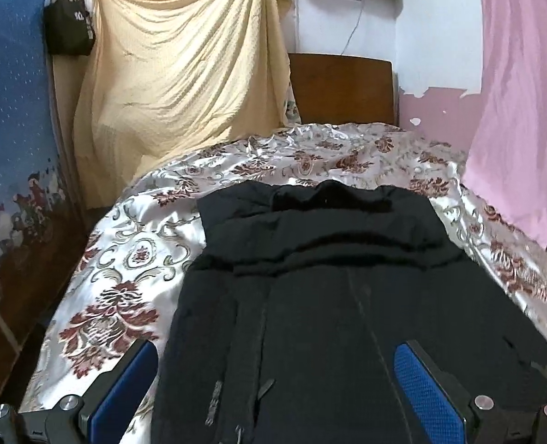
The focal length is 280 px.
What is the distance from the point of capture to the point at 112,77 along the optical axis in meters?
1.154

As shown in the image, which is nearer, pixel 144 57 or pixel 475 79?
pixel 475 79

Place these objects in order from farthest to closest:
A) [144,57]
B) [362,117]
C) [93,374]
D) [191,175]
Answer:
1. [362,117]
2. [144,57]
3. [191,175]
4. [93,374]

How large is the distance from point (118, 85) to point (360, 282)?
1.418 metres

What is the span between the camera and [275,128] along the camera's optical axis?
5.415 feet

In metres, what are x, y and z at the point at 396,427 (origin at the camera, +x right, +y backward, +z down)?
(0.113, -0.188, 0.180)

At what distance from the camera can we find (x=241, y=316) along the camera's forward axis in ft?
1.119

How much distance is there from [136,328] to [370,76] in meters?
1.956

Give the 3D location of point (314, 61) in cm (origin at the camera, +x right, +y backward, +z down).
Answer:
(25.3, -161.0, -104.8)

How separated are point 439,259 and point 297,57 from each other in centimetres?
160.8

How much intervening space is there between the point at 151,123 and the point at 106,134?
0.741 feet

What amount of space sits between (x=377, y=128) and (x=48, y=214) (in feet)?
5.732

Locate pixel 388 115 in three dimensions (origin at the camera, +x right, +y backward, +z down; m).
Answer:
(0.791, -1.776, -0.766)

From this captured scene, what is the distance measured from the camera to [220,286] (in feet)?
1.288

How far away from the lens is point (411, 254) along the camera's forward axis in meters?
0.454

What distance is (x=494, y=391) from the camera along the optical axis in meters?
0.191

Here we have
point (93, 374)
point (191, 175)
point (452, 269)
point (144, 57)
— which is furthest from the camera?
point (144, 57)

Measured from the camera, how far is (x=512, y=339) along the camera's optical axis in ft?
0.795

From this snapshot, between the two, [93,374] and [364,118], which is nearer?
[93,374]

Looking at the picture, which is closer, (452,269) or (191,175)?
(452,269)

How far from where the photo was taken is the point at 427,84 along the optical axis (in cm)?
141.4

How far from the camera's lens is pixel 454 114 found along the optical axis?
1213 millimetres

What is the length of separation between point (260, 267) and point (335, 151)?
93.7 centimetres
